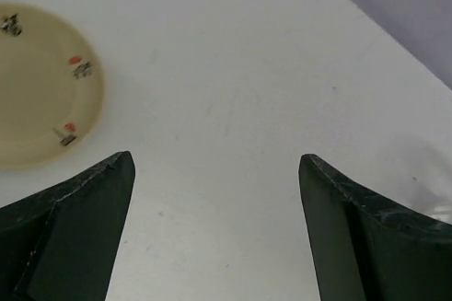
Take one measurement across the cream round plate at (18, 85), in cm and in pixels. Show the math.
Actual span: about 15.1 cm
Opposite edges: (22, 5), (22, 167)
Span in pixels = 167 - 5 = 162 px
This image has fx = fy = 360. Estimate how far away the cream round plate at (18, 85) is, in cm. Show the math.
Distance = focal length * actual span / span in pixels = 360 * 15.1 / 162 = 33.6 cm
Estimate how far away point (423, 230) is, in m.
0.070
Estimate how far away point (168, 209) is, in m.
0.373
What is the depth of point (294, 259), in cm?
43.5
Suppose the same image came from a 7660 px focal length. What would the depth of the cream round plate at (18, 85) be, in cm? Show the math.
Distance = focal length * actual span / span in pixels = 7660 * 15.1 / 162 = 714.0 cm
